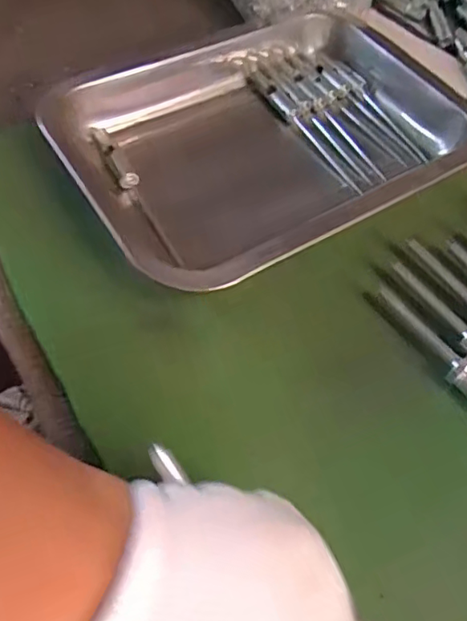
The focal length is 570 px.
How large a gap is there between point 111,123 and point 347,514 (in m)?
0.281

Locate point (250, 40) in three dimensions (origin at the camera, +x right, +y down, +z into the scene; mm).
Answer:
(13, -208, 434)

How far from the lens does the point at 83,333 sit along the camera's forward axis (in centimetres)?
31.0

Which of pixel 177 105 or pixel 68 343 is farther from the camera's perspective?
pixel 177 105

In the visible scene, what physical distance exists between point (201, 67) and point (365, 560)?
0.349 meters

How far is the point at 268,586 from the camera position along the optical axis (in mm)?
170

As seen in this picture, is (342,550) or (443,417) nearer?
(342,550)

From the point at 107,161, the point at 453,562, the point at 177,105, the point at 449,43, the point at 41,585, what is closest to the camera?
the point at 41,585

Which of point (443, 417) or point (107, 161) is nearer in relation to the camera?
point (443, 417)

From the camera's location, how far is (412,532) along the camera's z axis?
273 mm

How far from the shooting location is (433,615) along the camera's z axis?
0.847 ft

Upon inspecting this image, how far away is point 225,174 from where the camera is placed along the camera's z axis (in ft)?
1.191

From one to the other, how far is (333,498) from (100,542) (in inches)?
5.47

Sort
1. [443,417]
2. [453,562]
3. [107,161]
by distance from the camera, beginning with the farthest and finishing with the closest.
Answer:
[107,161]
[443,417]
[453,562]

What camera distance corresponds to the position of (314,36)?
43.7cm

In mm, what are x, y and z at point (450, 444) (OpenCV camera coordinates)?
(110, 68, 295)

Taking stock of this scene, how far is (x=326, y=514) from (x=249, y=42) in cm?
34.4

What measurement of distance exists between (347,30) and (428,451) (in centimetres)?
31.6

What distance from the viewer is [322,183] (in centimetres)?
38.8

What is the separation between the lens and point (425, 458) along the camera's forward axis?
289mm

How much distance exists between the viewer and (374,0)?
0.484 meters

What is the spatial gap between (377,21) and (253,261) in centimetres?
29.3

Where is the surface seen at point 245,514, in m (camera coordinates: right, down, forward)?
(0.004, 0.064, 0.183)
